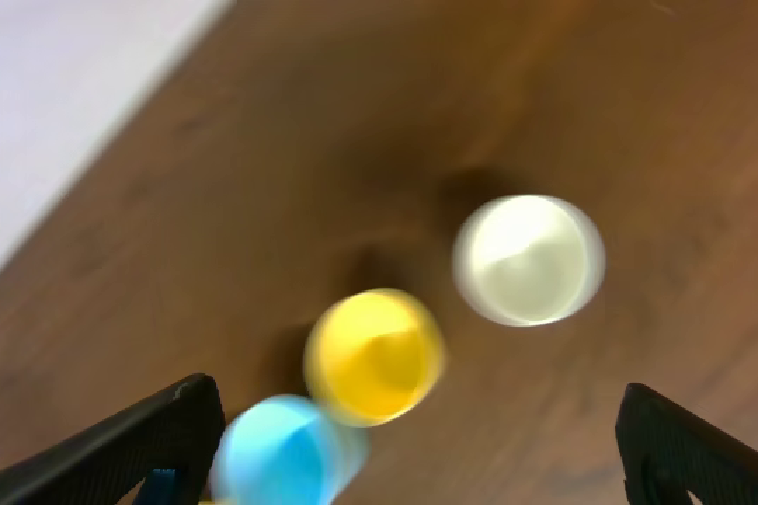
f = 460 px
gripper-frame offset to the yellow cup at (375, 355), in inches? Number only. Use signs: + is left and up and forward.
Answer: (1.0, -4.5, 6.7)
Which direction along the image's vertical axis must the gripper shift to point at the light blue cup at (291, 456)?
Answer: down
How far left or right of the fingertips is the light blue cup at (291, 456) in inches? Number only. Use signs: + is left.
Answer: 3.0
